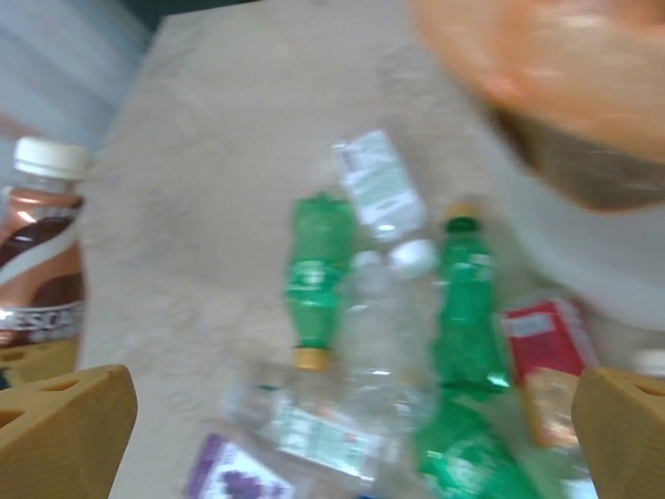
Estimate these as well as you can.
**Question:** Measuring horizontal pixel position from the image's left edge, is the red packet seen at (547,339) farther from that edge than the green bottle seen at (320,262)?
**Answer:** yes

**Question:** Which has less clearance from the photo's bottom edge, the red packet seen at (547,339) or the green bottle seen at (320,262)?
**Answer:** the red packet

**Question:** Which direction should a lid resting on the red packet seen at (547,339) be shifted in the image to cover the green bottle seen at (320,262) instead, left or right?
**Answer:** left

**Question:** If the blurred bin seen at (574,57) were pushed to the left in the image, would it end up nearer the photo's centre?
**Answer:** yes

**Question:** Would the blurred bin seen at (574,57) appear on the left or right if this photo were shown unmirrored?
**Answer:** right

